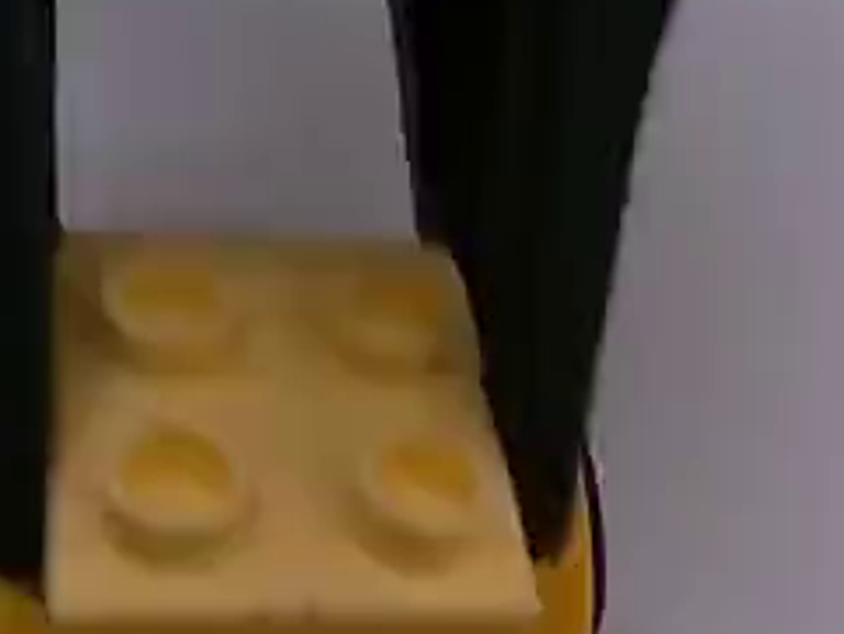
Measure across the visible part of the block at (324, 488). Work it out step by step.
Physical size ≈ 3.2 cm
Edge pixels: (50, 500), (508, 480)
Size in the image = sqrt((508 - 50)^2 + (500 - 480)^2) = 458 px
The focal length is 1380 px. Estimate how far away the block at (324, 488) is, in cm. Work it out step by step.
Distance = focal length * physical size / size in the image = 1380 * 3.2 / 458 = 9.6 cm
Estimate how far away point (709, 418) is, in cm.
17.7
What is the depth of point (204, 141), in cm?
22.1
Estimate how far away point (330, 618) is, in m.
0.090
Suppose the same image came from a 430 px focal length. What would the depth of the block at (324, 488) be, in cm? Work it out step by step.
Distance = focal length * physical size / size in the image = 430 * 3.2 / 458 = 3.0 cm
